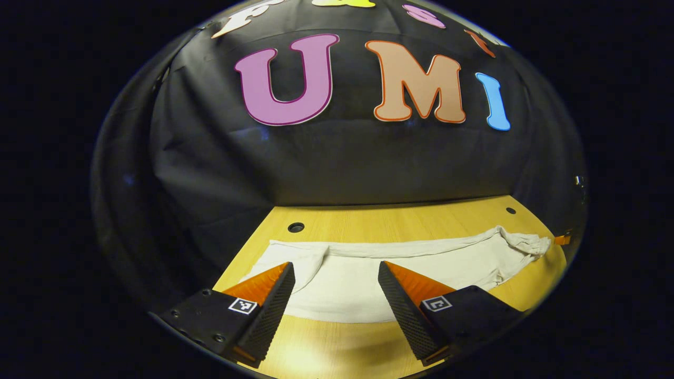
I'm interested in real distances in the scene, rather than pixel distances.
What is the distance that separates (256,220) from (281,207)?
0.404 feet

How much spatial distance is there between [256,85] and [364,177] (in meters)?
0.452

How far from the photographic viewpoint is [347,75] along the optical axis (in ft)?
1.062

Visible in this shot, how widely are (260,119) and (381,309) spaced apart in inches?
23.47

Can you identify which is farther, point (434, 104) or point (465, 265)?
point (434, 104)

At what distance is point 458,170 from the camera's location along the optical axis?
468 millimetres

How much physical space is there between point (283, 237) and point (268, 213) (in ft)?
0.630

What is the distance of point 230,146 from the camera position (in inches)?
17.97

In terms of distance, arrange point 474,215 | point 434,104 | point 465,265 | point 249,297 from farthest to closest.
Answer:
point 474,215 → point 434,104 → point 465,265 → point 249,297

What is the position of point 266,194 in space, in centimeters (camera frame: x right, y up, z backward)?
(-25.3, -0.5, -57.1)

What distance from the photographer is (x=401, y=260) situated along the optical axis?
34.3 centimetres

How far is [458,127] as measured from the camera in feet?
1.259

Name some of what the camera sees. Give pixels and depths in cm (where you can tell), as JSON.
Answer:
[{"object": "wooden table", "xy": [337, 348]}, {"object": "tabletop", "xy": [295, 227], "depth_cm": 51.0}]

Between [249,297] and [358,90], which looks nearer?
[249,297]

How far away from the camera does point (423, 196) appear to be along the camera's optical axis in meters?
0.538

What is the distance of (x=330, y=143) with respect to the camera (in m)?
0.447

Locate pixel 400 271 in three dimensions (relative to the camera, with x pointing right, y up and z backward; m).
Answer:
(0.054, -0.075, -0.120)

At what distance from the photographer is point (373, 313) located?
228mm
